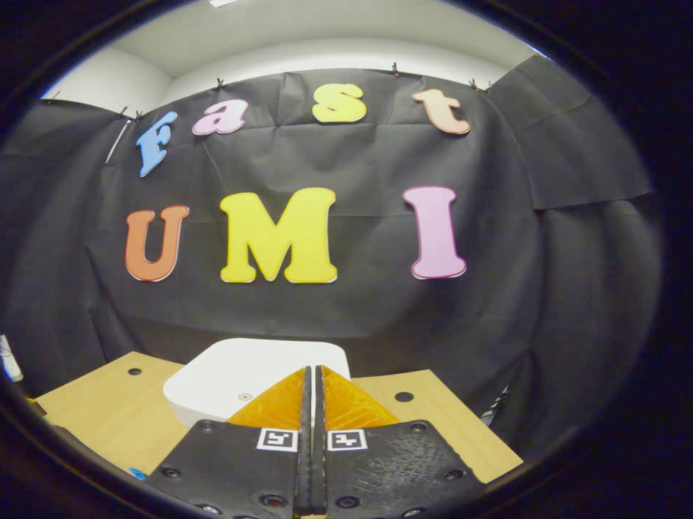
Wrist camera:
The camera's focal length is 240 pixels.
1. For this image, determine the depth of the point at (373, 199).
63.1 centimeters
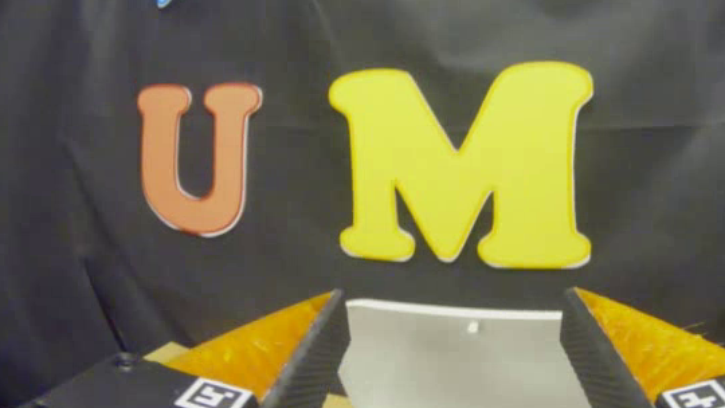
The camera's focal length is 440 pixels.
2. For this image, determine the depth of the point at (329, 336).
14.2 centimeters
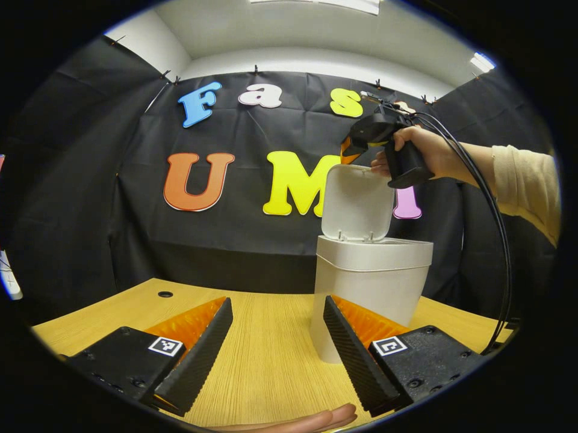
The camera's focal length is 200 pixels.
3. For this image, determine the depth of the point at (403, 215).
69.0 centimeters
